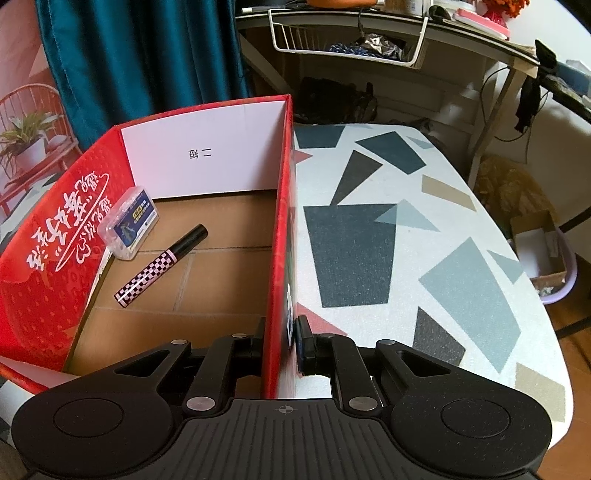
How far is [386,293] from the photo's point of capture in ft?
0.821

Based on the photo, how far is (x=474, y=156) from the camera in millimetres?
729

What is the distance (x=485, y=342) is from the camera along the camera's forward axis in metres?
0.203

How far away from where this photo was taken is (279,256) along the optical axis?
0.108 m

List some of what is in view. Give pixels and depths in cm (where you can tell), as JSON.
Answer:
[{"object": "checkered pen", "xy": [160, 265], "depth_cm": 26.8}, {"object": "plant", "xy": [25, 133]}, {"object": "wire basket", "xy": [347, 40]}, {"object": "clear plastic case", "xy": [129, 223]}, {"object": "patterned table", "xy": [406, 258], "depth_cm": 27.7}]

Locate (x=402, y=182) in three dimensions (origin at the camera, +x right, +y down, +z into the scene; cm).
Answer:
(16.7, -11.0, 36.7)

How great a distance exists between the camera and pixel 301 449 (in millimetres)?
43

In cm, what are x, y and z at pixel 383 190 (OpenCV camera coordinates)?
(13.2, -9.4, 35.5)

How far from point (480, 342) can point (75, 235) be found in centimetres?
41.3

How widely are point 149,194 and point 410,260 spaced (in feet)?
1.127

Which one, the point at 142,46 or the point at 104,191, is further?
the point at 142,46

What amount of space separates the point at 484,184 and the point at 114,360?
106.0 centimetres

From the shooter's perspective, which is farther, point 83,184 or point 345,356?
point 83,184

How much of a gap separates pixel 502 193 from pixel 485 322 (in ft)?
2.644

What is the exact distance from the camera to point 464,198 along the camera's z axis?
0.343 meters

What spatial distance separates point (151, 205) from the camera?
1.040 ft

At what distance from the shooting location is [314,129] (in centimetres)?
50.2

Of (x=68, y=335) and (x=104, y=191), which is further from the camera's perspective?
(x=104, y=191)
